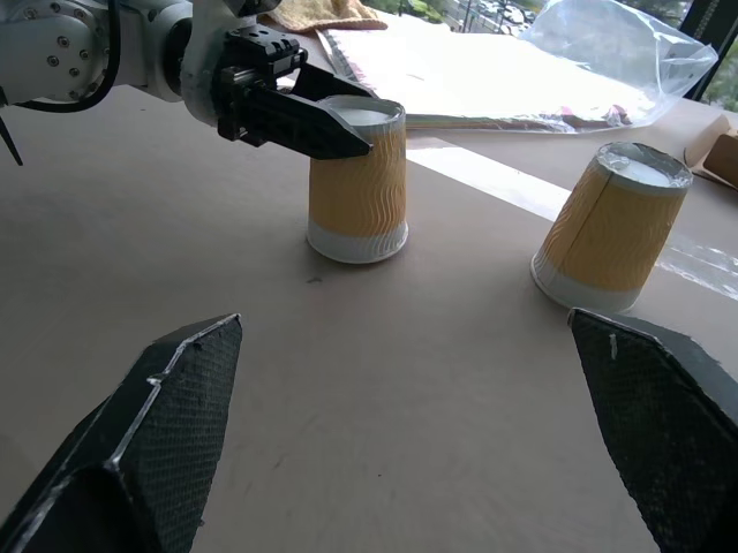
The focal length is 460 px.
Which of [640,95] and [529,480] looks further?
[640,95]

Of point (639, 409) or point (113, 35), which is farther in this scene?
point (113, 35)

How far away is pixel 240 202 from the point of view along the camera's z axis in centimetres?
33.0

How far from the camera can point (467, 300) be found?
275 millimetres

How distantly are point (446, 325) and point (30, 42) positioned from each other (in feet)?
0.87

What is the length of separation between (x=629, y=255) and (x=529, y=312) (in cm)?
6.2

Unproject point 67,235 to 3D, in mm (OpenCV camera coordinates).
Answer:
(-189, -26, 286)

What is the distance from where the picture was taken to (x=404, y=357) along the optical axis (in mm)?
239

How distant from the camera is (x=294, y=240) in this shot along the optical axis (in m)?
0.30

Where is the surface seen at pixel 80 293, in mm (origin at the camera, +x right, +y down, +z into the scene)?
(-159, 10, 252)

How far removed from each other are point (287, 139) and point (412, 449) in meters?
0.17

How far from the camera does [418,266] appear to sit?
0.29 m

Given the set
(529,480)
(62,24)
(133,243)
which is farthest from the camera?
(133,243)

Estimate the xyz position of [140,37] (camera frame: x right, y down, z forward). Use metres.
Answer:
(-0.128, -0.136, 0.255)

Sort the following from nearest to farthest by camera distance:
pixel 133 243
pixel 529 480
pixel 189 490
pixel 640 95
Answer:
pixel 189 490 → pixel 529 480 → pixel 133 243 → pixel 640 95

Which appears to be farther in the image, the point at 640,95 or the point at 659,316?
the point at 640,95

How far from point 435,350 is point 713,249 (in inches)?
9.69

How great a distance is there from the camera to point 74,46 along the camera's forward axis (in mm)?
243

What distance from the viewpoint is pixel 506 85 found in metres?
0.50

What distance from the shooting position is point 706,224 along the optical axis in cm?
36.1

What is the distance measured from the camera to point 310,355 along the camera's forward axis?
235 millimetres

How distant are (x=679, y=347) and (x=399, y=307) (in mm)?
197

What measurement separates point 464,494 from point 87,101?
297mm
